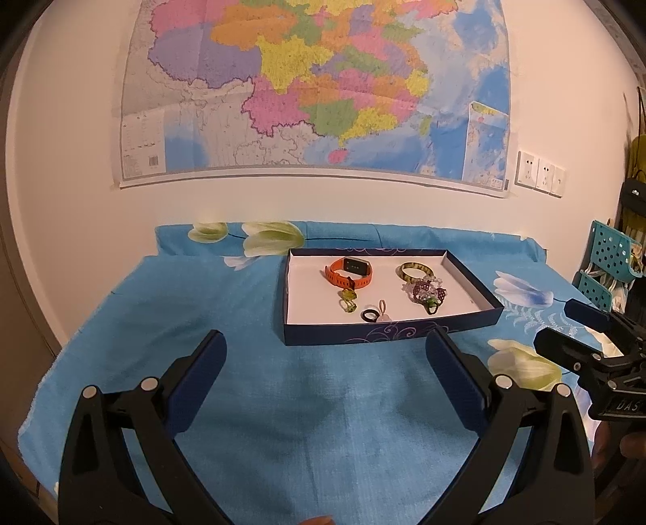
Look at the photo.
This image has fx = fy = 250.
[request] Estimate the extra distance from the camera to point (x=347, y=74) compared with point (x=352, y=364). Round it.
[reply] The camera's distance to point (x=347, y=74) is greater than its distance to point (x=352, y=364) by 12cm.
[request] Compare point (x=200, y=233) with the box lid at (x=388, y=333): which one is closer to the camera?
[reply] In this photo, of point (x=200, y=233) and the box lid at (x=388, y=333), the one closer to the camera is the box lid at (x=388, y=333).
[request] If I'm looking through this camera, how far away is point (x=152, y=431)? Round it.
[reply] The distance between the camera and point (x=152, y=431) comes out to 4cm.
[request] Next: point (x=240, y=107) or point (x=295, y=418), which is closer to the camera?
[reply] Of point (x=240, y=107) and point (x=295, y=418), the lower depth value goes to point (x=295, y=418).
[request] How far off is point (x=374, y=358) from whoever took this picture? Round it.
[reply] Looking through the camera, point (x=374, y=358) is about 25cm away.
